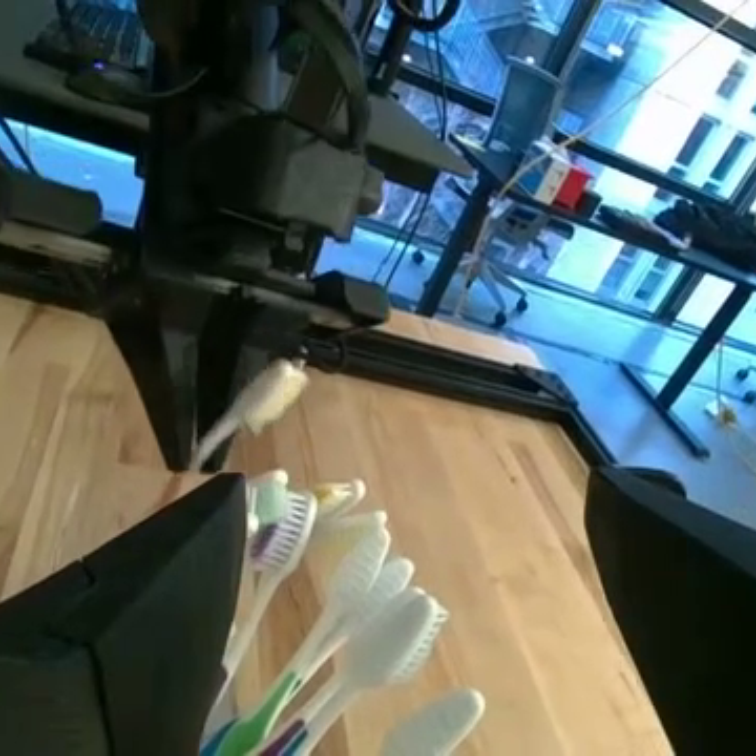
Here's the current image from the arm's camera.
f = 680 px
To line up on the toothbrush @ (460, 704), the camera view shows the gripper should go down.
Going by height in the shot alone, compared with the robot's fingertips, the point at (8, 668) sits lower.
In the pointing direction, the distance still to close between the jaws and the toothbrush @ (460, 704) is 4.2 cm.
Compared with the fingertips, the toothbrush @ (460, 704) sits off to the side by 1.5 cm right.
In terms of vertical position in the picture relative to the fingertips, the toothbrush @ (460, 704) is further down.
